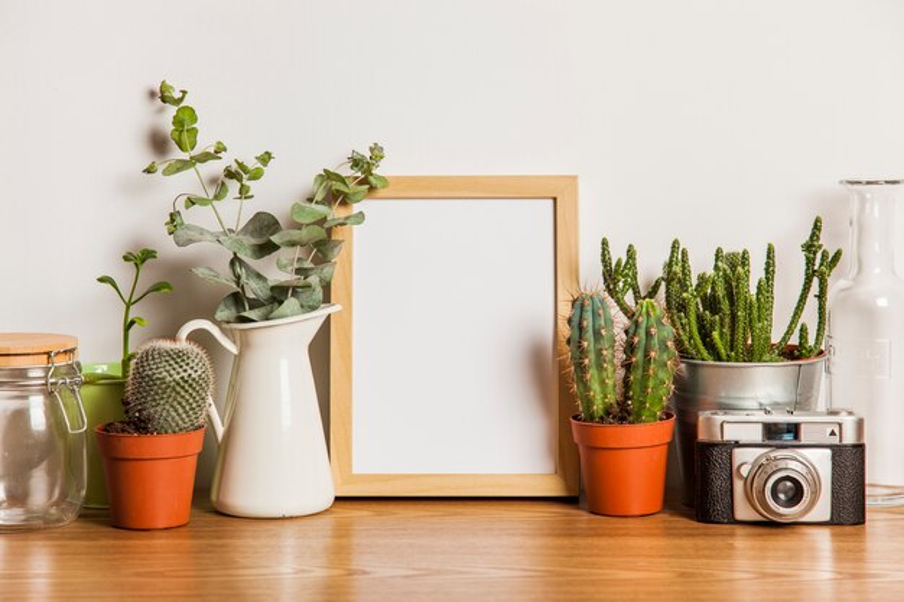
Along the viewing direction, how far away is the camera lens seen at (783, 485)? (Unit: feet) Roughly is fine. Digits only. 4
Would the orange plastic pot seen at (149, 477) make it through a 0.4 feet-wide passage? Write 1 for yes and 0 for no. 1
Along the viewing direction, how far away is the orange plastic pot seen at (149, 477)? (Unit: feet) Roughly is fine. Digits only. 4
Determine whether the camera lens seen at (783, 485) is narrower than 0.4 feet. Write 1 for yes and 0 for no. 1
